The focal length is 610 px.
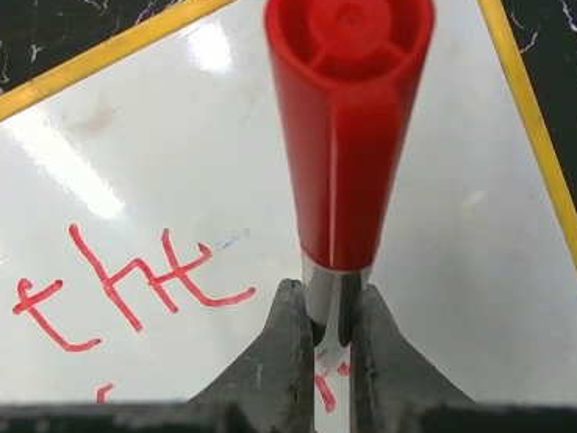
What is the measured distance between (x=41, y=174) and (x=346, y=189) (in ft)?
0.46

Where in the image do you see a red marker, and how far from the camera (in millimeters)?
(346, 139), 54 millimeters

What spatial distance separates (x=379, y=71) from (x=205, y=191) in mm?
136

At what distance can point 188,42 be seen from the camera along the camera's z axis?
168mm

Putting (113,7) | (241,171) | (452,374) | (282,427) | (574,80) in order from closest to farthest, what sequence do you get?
(282,427)
(241,171)
(452,374)
(574,80)
(113,7)

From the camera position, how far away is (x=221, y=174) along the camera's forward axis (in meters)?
0.18

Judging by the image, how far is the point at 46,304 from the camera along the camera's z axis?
0.19 metres

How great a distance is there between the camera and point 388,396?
8.2 cm

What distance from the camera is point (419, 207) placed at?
18.3 cm

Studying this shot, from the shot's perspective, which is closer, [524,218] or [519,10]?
[524,218]

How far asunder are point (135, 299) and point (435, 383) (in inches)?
4.94

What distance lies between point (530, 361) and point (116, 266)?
0.458 ft

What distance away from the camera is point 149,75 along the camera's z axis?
171 mm

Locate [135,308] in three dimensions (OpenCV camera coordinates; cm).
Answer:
(-4.7, 2.8, 19.3)

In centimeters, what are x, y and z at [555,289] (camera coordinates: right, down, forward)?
(8.7, 2.4, 19.2)

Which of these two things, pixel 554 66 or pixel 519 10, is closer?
pixel 554 66

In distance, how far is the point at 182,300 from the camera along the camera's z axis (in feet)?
0.63

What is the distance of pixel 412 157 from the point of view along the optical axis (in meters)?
0.18
